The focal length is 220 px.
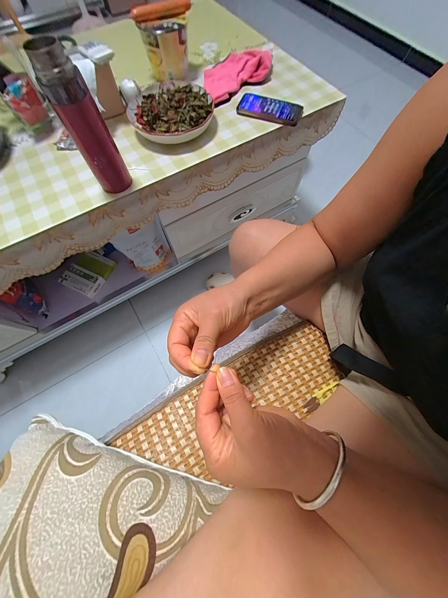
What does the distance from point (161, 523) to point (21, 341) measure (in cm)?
77.2

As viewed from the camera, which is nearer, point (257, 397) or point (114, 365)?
point (257, 397)

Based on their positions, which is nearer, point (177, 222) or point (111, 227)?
point (111, 227)

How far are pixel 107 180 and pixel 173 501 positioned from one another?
57.3cm

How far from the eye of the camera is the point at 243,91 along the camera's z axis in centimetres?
64.0

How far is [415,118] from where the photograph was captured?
0.20m

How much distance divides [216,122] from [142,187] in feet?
0.94

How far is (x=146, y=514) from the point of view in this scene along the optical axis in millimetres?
261

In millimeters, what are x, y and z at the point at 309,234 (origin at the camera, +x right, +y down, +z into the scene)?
(136, -101, 343)

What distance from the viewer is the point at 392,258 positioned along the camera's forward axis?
25.7 cm

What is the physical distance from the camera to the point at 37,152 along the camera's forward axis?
0.53 meters

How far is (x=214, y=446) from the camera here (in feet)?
0.60

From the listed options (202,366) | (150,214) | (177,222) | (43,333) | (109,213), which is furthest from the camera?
(43,333)

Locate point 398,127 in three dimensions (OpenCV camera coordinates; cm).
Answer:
(17.7, -17.3, 21.9)

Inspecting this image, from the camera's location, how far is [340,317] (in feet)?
1.34

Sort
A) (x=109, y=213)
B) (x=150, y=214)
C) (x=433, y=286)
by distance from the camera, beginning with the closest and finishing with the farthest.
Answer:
1. (x=433, y=286)
2. (x=109, y=213)
3. (x=150, y=214)

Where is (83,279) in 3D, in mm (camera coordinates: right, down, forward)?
(-500, -70, 772)

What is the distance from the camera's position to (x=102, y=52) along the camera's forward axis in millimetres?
512

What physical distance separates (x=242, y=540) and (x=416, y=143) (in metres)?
0.42

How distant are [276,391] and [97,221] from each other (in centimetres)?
52.9

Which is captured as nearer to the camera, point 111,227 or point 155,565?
point 155,565

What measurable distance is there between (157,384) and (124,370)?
14.9 centimetres

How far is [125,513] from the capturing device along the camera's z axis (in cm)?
25.7
